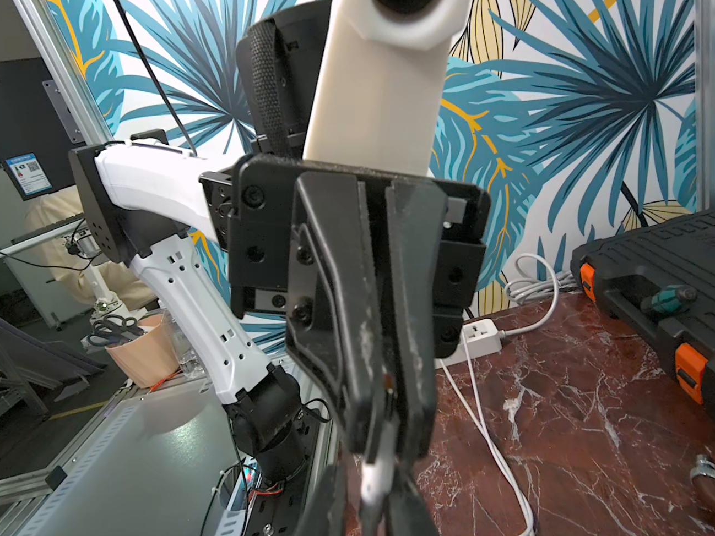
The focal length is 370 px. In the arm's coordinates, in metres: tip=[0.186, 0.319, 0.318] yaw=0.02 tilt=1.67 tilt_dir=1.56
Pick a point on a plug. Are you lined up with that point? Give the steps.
Plug: pixel (378, 481)
Going straight down, the gripper lands at: (365, 483)
Error right in the picture ≈ 0.008 m
Error up in the picture ≈ -0.016 m
Picture right, in the arm's axes = (cos(yaw), sin(yaw)) = (cos(0.02), sin(0.02)) = (1.000, 0.020)
Picture up, in the arm's axes = (-sin(yaw), cos(yaw)) = (-0.020, 1.000)
Move = error right · picture right + error up · picture up = 0.008 · (1.000, 0.020) + (-0.016) · (-0.020, 1.000) = (0.008, -0.016) m
New position = tip + move = (0.186, 0.319) + (0.008, -0.016) = (0.194, 0.303) m
Length of the move = √(0.008² + (-0.016)²) = 0.018 m
Lined up (within 0.02 m)? 0.018 < 0.02, so yes
